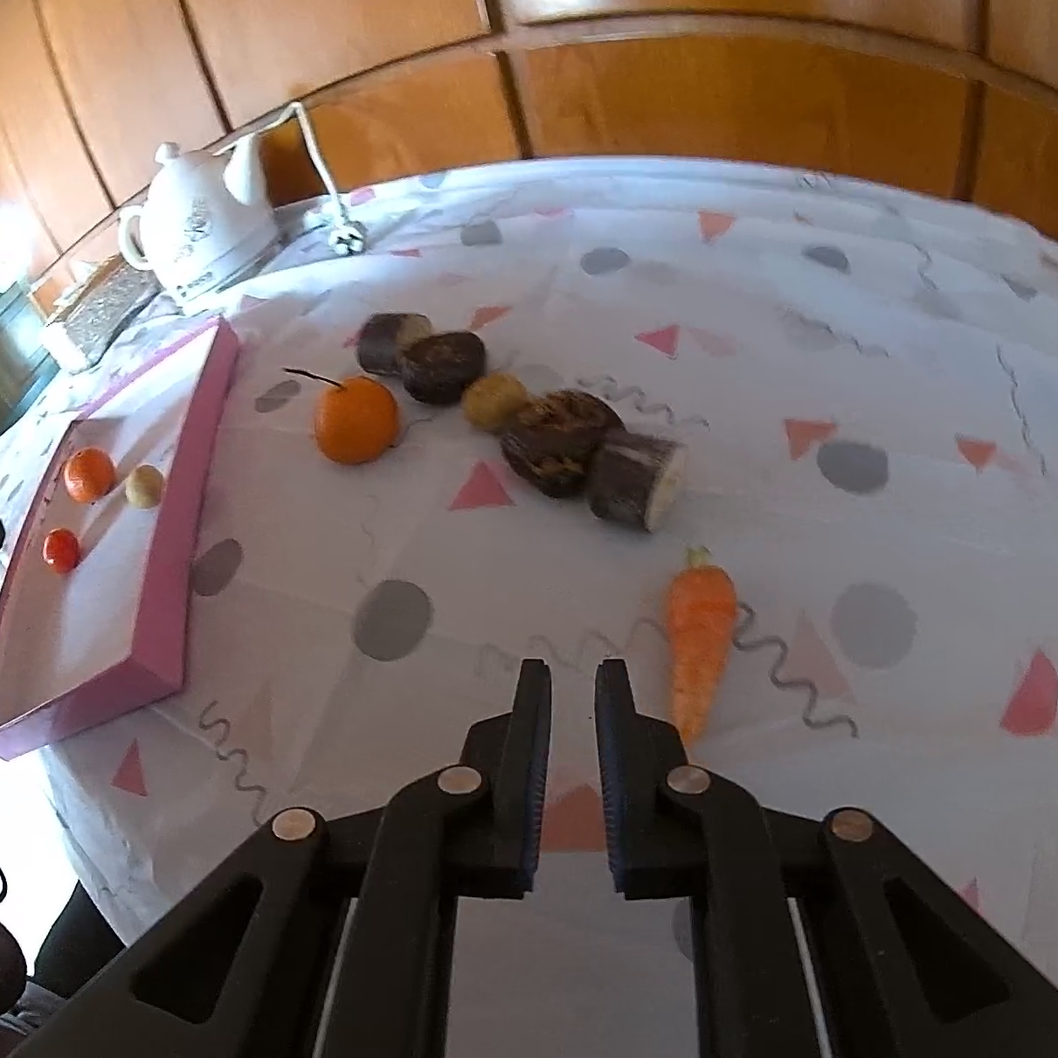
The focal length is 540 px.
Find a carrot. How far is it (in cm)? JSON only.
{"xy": [699, 631], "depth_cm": 15.2}
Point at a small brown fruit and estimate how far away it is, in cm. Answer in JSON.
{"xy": [494, 401], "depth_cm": 21.6}
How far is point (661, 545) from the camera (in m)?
0.18
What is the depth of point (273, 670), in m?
0.17
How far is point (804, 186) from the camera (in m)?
0.32
